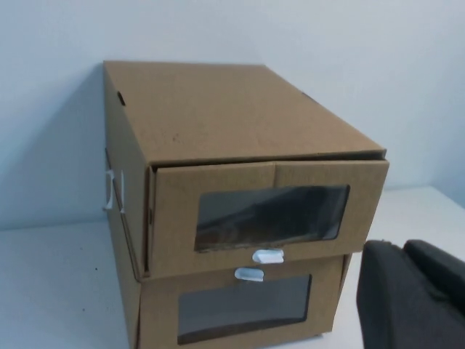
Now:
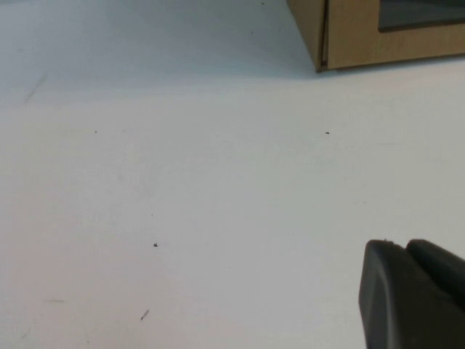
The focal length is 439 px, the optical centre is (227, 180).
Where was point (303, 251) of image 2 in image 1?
out of view
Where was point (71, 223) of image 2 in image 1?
out of view
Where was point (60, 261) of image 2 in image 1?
out of view
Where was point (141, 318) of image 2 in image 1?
out of view
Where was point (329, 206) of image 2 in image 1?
out of view
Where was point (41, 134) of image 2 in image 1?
out of view
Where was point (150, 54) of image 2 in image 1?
out of view
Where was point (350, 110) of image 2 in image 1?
out of view
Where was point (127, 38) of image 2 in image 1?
out of view
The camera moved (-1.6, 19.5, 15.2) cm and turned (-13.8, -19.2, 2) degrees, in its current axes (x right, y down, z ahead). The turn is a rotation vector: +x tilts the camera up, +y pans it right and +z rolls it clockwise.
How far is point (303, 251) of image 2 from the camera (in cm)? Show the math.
In image 1: out of view, so can't triangulate
Depth by eye ≈ 27.4 cm
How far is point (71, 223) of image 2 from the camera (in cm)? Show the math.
In image 1: out of view, so can't triangulate
Depth by eye ≈ 31.0 cm
